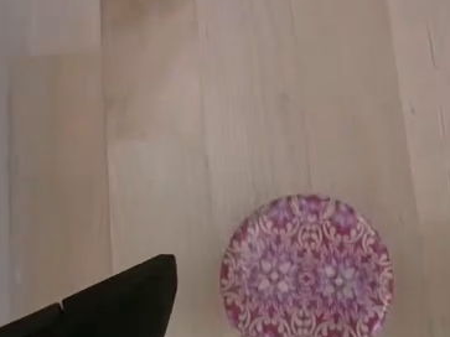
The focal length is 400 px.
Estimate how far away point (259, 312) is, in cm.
14.4
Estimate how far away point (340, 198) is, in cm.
18.6
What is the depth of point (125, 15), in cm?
19.9
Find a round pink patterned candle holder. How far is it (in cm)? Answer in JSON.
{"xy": [306, 271], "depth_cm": 14.6}
